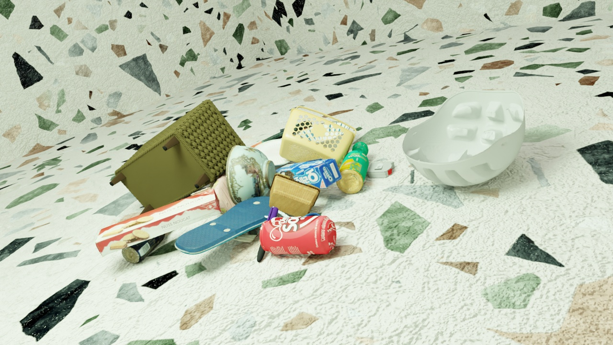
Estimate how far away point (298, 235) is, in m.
0.840
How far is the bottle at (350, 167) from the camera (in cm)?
113.7
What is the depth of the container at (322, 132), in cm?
119.0
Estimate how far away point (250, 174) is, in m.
1.083
